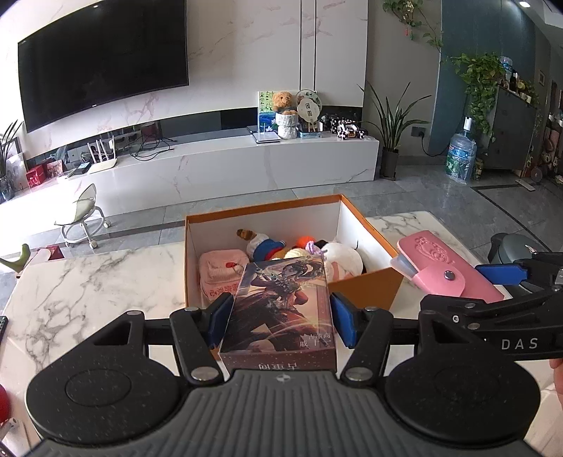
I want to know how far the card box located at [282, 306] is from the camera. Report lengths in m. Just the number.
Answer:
0.130
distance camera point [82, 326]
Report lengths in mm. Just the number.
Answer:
350
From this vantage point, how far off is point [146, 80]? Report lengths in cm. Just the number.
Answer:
114.9
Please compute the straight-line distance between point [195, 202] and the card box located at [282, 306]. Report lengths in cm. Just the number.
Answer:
150.4
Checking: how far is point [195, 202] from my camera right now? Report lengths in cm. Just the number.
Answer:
152.0
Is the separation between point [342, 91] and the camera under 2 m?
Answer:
yep
